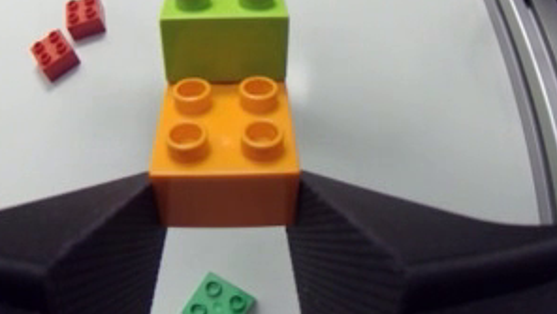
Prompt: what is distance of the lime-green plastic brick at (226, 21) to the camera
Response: Maybe 9.5 centimeters.

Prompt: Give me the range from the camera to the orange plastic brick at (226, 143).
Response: I'd estimate 9.2 centimeters.

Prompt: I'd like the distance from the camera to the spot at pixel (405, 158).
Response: 29.1 centimeters from the camera.

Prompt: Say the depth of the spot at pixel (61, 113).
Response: Somewhere near 30.5 centimeters.

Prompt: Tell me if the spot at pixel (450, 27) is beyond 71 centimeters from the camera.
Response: nope

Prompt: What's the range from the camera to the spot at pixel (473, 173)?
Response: Looks like 28.6 centimeters.

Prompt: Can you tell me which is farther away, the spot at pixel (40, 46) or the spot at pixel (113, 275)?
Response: The spot at pixel (40, 46) lies farther out.

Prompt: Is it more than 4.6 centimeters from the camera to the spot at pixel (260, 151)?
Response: yep

